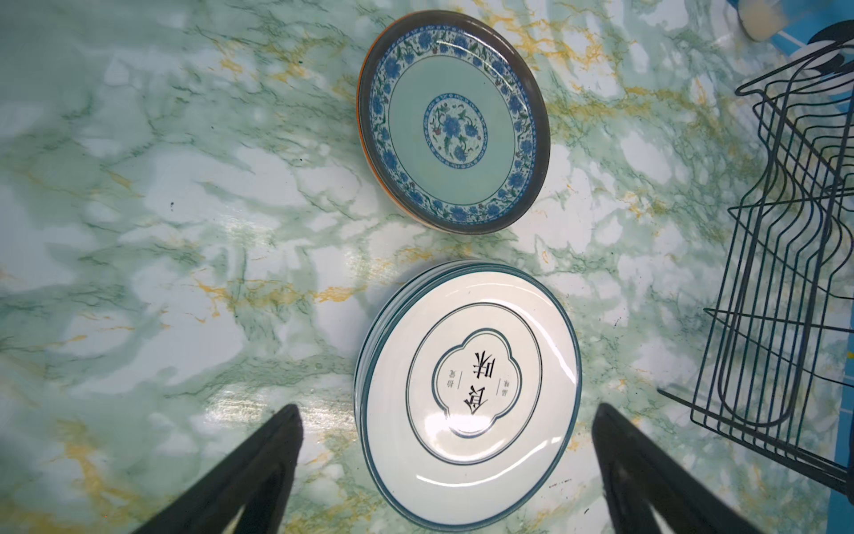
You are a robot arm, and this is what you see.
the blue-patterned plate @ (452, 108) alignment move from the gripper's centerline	Right 0.8 centimetres / up 7.6 centimetres.
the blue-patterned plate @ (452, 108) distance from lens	22.7 centimetres.
